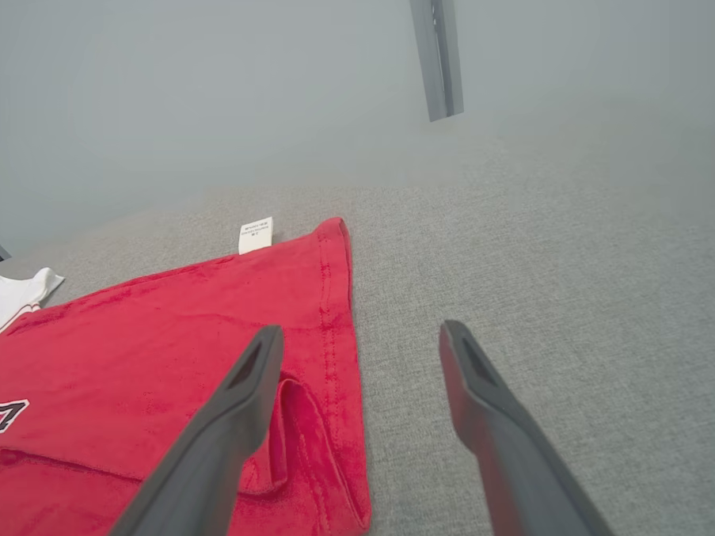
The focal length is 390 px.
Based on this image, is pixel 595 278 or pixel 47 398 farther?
pixel 47 398

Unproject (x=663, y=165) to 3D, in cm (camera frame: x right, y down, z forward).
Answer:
(20.9, -7.0, 26.9)

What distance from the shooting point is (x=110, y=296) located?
0.303m

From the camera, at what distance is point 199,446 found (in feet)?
0.218

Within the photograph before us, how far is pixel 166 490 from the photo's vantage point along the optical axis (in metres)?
0.058

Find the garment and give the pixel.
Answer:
(167, 332)

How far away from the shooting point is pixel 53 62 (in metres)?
0.657

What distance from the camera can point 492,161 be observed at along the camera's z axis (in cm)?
32.6

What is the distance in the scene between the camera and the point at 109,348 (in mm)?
256

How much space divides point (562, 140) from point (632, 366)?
0.224 metres

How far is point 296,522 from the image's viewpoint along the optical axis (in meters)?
0.149

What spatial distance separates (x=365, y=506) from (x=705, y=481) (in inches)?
4.88

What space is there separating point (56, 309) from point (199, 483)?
1.091ft

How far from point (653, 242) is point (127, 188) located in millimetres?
869

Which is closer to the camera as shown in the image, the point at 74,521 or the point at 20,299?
the point at 74,521

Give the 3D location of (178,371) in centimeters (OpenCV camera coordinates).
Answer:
(-10.5, 6.1, 22.4)

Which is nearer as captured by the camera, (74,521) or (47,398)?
(74,521)

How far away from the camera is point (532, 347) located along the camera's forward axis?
0.182 meters
